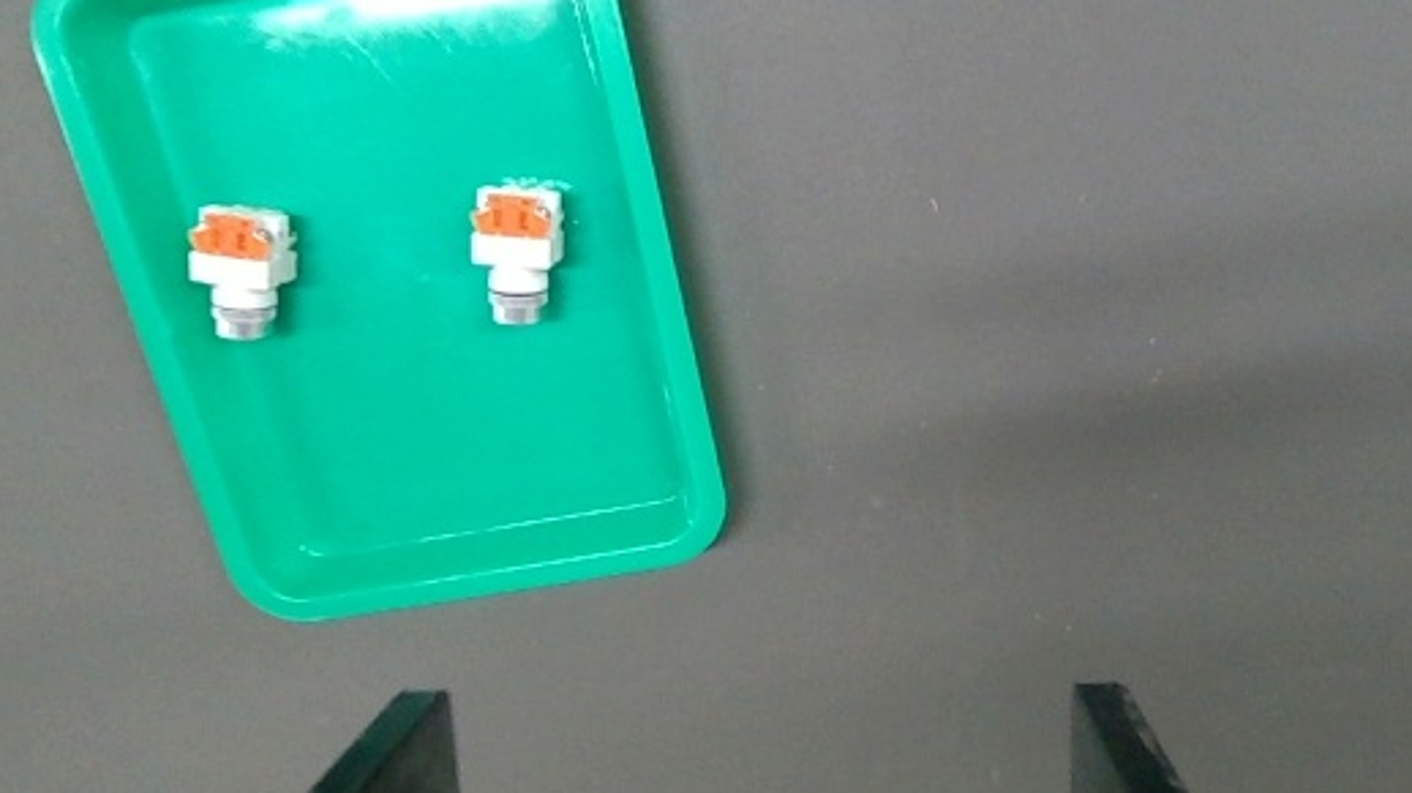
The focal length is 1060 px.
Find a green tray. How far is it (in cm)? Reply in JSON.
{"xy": [344, 72], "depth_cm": 50.2}
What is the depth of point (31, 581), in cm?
57.8
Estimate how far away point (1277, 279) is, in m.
0.53
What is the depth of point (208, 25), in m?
0.50
